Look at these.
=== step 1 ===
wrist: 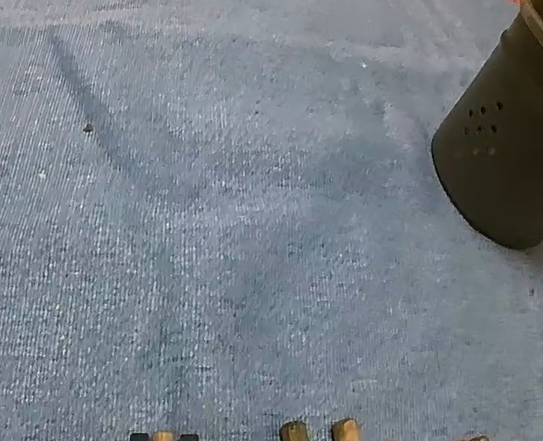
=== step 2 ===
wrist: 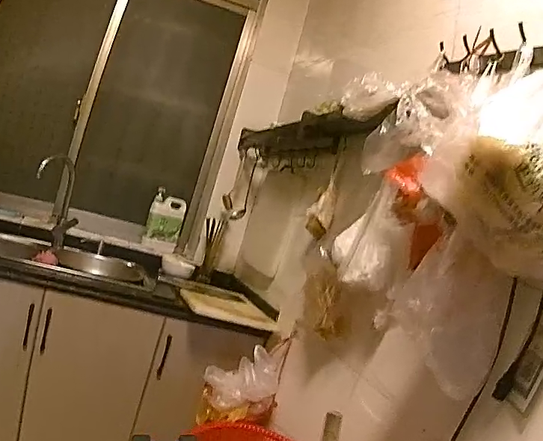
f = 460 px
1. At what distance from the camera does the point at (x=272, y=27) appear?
I'd estimate 193.1 cm.
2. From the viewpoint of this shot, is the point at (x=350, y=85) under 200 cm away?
yes
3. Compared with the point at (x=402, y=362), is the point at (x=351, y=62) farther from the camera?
yes
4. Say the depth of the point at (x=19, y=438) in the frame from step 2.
118.8 cm, roughly.
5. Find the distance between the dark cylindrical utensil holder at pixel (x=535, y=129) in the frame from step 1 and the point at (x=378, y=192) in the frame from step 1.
7.2 cm
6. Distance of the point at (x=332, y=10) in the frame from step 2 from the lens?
I'd estimate 170.5 cm.
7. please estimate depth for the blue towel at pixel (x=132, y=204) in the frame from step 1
The camera is 15.2 cm from the blue towel at pixel (x=132, y=204) in the frame from step 1.
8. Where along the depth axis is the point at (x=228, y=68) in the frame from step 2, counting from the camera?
Roughly 198.4 cm.
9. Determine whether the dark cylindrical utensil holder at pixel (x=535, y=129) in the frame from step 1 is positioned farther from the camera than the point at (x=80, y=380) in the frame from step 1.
yes
